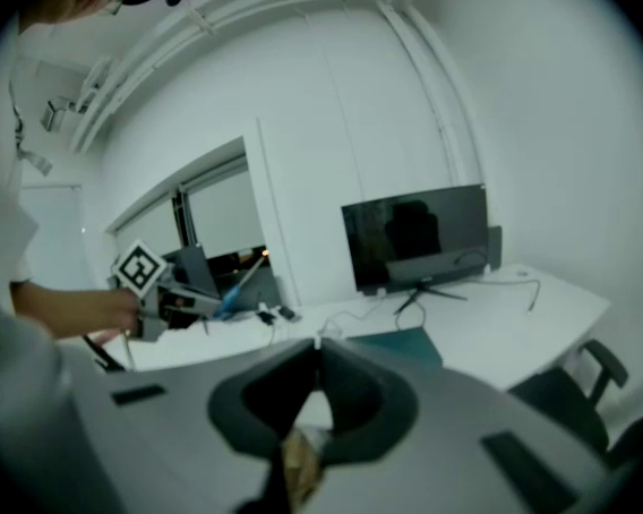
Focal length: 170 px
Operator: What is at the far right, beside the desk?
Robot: A black chair.
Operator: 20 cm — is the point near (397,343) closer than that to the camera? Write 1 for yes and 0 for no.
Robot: 0
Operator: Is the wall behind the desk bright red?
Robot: No, it's white.
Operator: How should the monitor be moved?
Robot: Unplug its cables, then lift it with both hands.
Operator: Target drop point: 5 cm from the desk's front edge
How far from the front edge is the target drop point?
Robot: 5 cm
